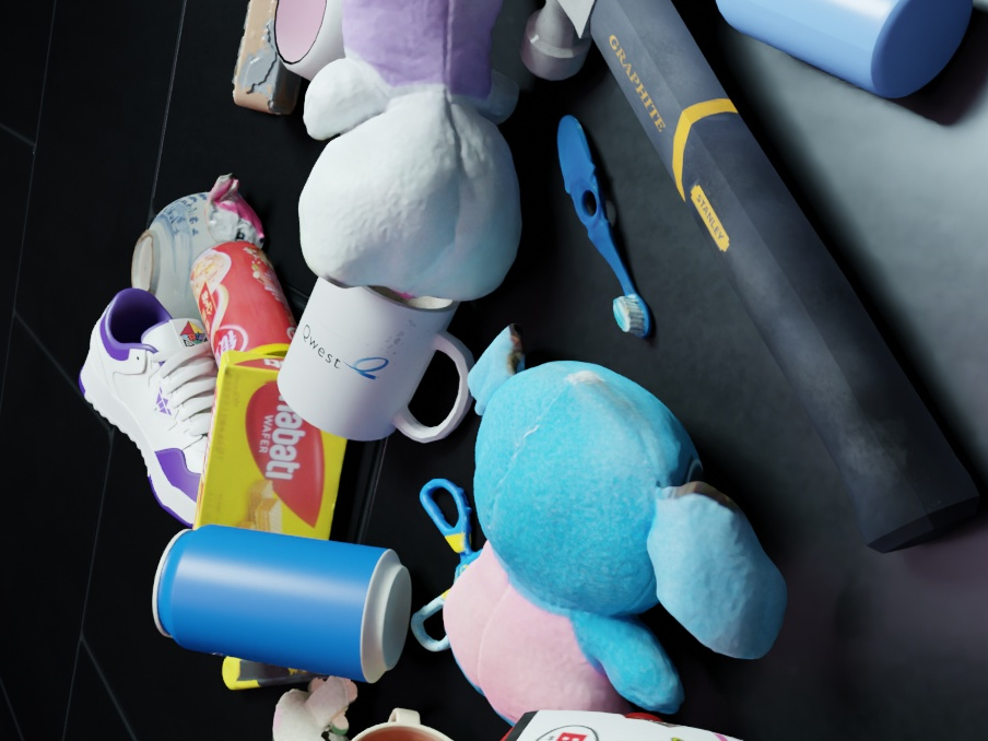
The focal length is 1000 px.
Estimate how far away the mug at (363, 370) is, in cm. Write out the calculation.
Endpoints: (283, 360), (474, 360)
Actual size ≈ 11.6 cm
Size in the image = 474 - 283 = 191 px
Distance from the camera = focal length × actual size / size in the image = 1000 × 11.6 / 191 = 60.7 cm
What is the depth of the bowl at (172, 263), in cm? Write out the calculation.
Endpoints: (201, 192), (173, 318)
Actual size ≈ 11.8 cm
Size in the image = √((201 - 173)² + (318 - 192)²) = 129 px
Distance from the camera = focal length × actual size / size in the image = 1000 × 11.8 / 129 = 91.5 cm
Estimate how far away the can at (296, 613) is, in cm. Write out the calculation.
Endpoints: (156, 572), (408, 618)
Actual size ≈ 15.9 cm
Size in the image = √((408 - 156)² + (618 - 572)²) = 256 px
Distance from the camera = focal length × actual size / size in the image = 1000 × 15.9 / 256 = 62.1 cm
